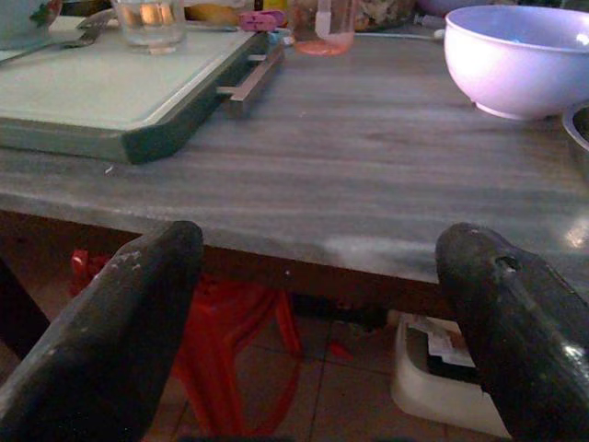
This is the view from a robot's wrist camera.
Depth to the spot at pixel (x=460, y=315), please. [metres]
0.089 metres.

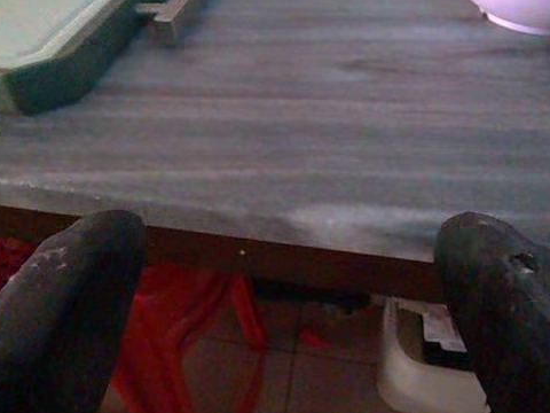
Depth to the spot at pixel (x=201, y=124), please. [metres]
0.204 metres.

